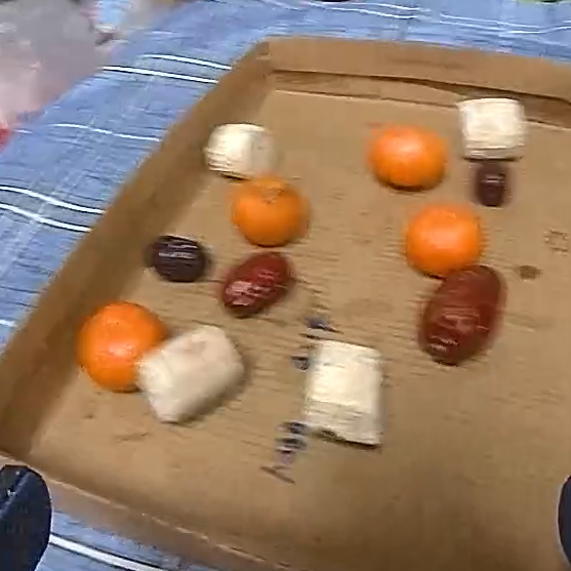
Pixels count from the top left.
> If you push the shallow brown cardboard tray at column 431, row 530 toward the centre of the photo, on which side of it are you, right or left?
right
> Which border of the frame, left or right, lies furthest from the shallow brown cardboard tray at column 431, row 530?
left
